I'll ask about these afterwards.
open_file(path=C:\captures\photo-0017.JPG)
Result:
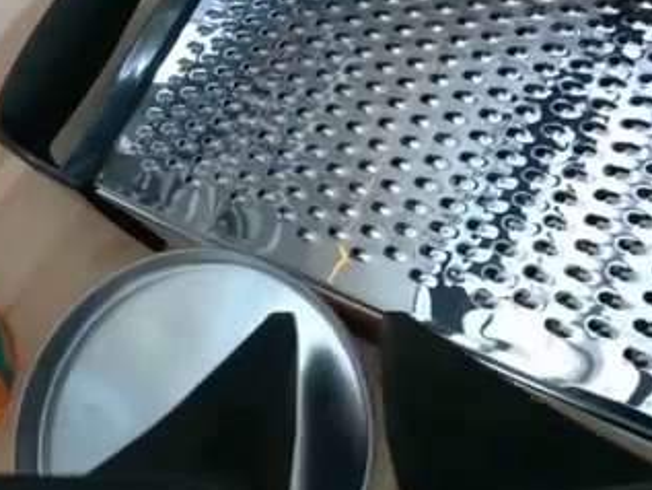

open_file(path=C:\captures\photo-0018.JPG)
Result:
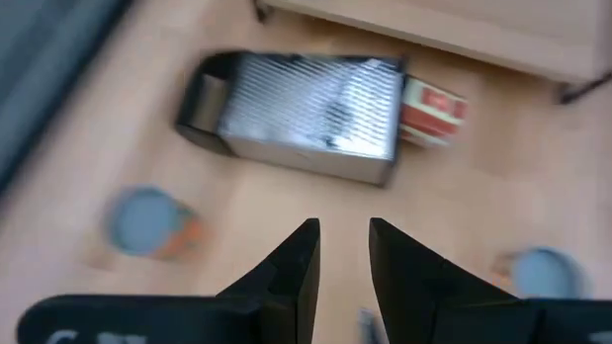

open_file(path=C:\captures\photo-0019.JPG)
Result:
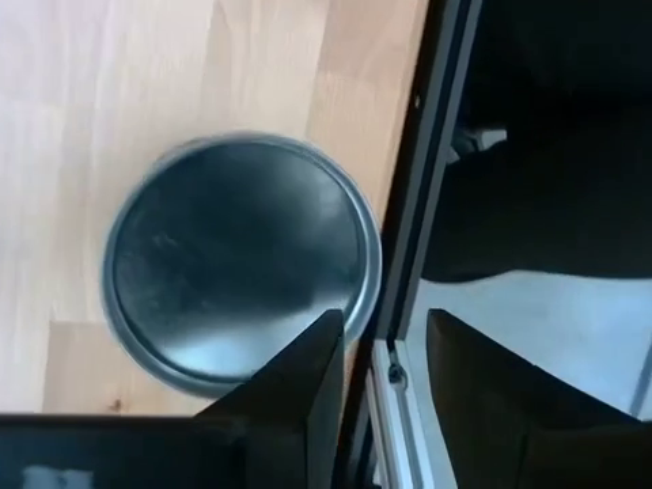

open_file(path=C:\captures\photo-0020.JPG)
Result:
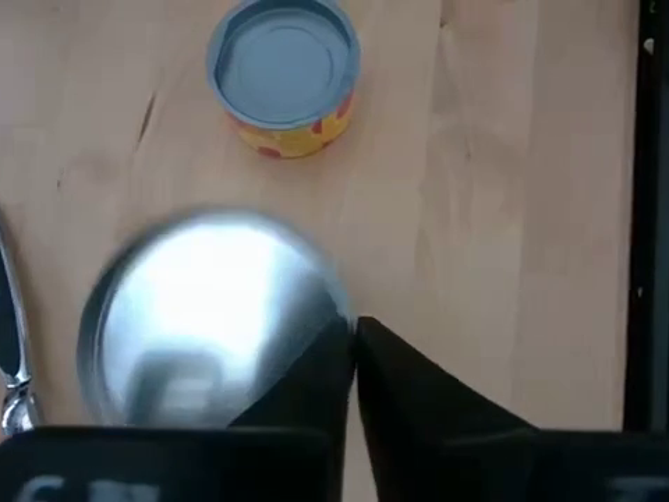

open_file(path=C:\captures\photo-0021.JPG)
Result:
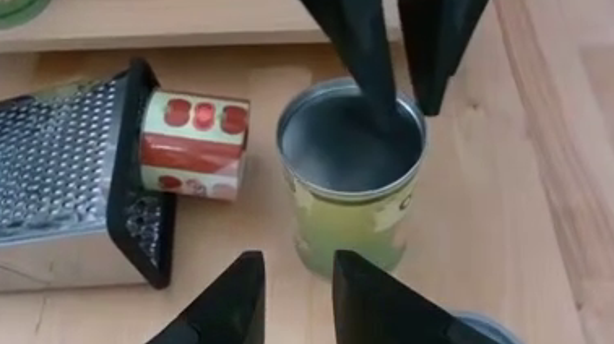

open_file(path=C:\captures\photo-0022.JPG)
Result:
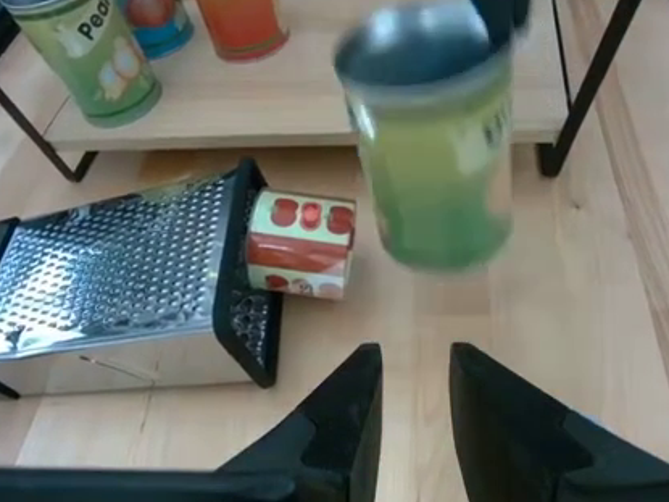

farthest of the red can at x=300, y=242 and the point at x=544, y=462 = red can at x=300, y=242
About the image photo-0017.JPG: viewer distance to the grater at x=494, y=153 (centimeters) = 15.8
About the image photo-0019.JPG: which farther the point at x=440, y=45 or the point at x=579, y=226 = point at x=579, y=226
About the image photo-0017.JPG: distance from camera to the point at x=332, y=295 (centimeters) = 15.9
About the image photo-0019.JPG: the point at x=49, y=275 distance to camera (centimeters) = 18.0
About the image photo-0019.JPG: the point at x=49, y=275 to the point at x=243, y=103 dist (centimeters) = 10.6
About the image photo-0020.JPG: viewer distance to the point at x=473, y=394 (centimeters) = 7.0
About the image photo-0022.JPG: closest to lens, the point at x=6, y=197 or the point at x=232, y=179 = point at x=232, y=179
